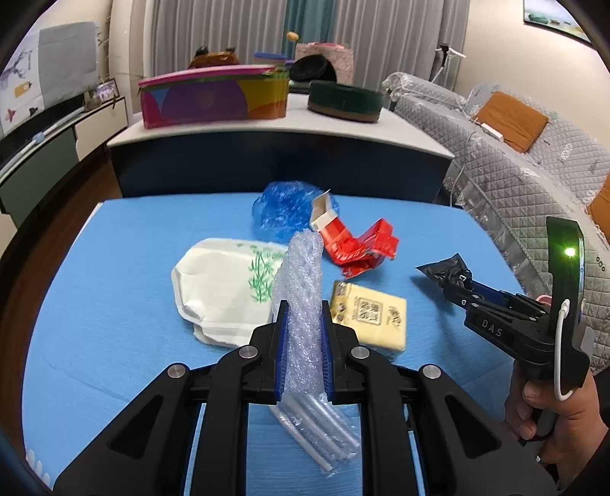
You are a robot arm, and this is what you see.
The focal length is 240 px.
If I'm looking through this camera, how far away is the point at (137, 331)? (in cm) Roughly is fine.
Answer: Approximately 17 cm.
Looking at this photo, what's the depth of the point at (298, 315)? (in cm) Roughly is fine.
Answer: The depth is 11 cm.
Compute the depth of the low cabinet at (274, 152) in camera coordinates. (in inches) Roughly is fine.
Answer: 12 in, roughly.
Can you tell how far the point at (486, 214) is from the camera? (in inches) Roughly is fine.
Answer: Estimated at 29 in.
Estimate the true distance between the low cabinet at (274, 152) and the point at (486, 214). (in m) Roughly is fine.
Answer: Roughly 0.88 m in a straight line.
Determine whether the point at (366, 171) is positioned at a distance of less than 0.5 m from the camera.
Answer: yes
